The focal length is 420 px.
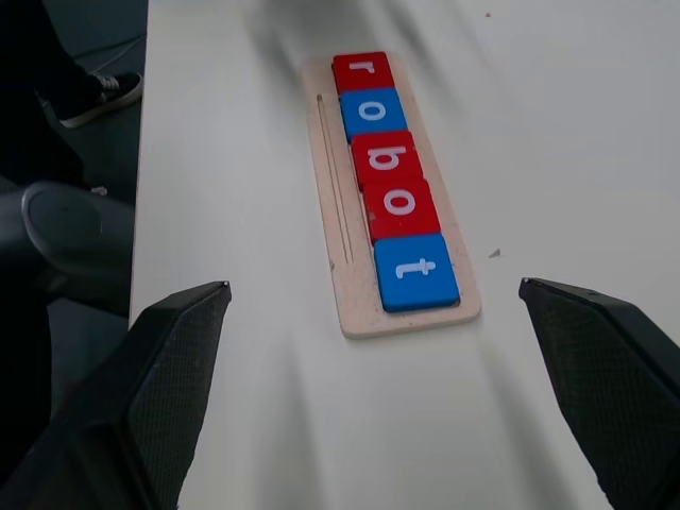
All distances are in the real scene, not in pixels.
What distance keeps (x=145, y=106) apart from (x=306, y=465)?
22.4 cm

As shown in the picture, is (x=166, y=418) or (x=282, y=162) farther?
(x=282, y=162)

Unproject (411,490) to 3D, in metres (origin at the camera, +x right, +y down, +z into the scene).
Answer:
(0.029, 0.090, 0.157)

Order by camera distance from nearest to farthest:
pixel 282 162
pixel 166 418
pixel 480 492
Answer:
pixel 166 418 < pixel 480 492 < pixel 282 162

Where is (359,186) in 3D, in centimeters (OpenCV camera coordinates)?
(1.2, -3.2, 19.5)

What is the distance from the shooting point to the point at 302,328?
7.29 inches

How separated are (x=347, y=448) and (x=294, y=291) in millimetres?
71

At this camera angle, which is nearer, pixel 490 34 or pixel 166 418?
pixel 166 418

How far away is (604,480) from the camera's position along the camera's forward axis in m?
0.072

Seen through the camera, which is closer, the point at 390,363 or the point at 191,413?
the point at 191,413

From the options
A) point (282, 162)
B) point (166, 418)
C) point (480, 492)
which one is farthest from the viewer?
point (282, 162)

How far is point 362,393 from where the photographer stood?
0.565 ft

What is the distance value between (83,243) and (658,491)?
376 mm

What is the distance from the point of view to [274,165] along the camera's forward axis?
227 millimetres

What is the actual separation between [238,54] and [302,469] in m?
0.248

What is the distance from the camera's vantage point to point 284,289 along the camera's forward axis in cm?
19.4

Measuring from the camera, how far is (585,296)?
80mm

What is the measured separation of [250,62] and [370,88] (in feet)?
0.311

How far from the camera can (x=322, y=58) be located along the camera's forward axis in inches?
9.64

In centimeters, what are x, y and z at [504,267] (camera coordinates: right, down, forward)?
(8.1, 0.6, 19.9)

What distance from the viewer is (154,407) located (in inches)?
2.44

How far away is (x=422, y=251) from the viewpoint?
17.7 centimetres

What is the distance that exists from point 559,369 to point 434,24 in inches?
10.63
